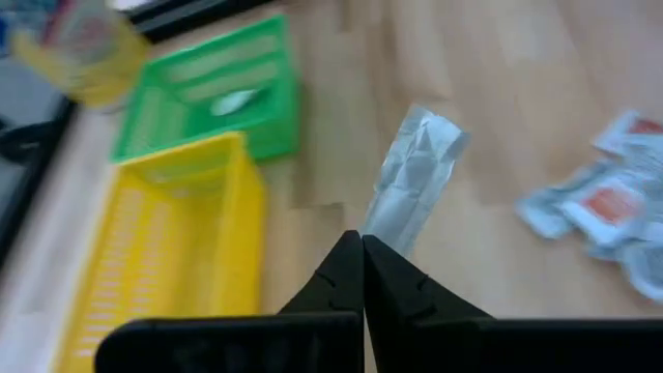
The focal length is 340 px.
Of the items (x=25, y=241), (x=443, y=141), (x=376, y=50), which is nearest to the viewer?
(x=443, y=141)

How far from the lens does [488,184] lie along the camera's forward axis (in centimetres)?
21.4

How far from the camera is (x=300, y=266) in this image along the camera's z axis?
23.2 cm

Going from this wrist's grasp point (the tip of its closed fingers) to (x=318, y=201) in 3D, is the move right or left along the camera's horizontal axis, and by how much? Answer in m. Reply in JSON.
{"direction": "left", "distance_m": 0.022}

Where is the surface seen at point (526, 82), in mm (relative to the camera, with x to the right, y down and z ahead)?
(137, -77, 237)

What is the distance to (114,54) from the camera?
362 mm

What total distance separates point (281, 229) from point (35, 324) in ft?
0.79

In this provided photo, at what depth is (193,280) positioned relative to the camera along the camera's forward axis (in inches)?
9.97

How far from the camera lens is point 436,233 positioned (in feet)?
0.69

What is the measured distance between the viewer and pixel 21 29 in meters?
0.30

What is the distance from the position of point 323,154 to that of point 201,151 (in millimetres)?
91

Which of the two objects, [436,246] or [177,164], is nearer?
[436,246]

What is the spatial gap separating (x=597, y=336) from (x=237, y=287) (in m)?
0.19

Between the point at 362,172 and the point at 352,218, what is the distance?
0.120 feet

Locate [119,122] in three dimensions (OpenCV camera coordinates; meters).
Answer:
(-0.251, -0.078, 0.389)

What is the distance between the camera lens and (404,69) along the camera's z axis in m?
0.28

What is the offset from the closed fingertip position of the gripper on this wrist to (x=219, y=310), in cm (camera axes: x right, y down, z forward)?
(-7.0, 4.4, 6.5)

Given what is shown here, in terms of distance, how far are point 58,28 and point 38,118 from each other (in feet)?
0.46

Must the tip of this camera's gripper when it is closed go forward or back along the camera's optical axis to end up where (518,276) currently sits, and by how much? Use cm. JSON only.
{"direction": "forward", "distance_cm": 7.6}

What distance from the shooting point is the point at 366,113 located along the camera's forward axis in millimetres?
273

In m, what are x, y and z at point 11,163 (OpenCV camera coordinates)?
(-0.399, -0.033, 0.411)

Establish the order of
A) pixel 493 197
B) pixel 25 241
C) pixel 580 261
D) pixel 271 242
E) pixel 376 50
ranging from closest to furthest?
pixel 580 261 < pixel 493 197 < pixel 271 242 < pixel 376 50 < pixel 25 241

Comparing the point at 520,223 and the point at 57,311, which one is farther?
the point at 57,311

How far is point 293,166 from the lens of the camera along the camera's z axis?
0.897 ft

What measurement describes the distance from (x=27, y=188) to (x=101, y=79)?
148 millimetres

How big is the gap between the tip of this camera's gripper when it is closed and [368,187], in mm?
135

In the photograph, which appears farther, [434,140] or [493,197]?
[493,197]
